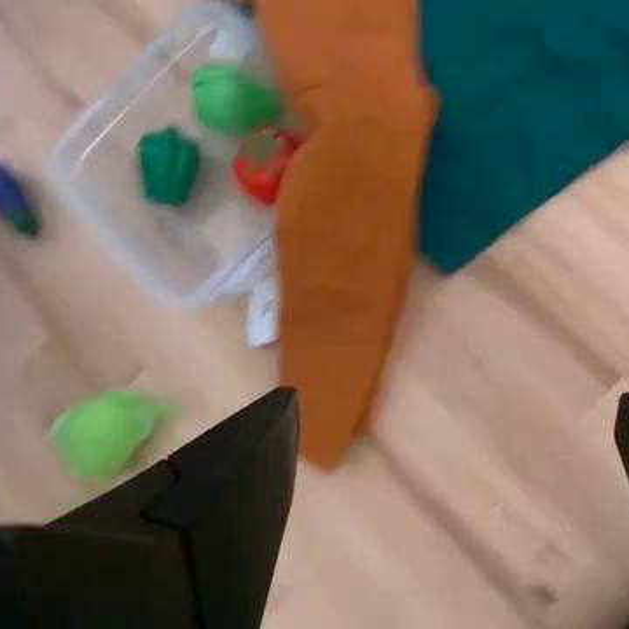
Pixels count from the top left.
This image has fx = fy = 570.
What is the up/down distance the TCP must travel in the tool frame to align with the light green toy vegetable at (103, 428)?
down by 14.2 centimetres
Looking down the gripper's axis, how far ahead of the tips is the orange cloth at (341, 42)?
31.8 centimetres
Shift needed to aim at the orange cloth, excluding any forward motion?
left by 5.0 centimetres, up by 9.6 centimetres
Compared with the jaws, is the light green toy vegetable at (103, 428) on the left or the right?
left
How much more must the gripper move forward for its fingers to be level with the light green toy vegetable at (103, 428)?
22.6 centimetres
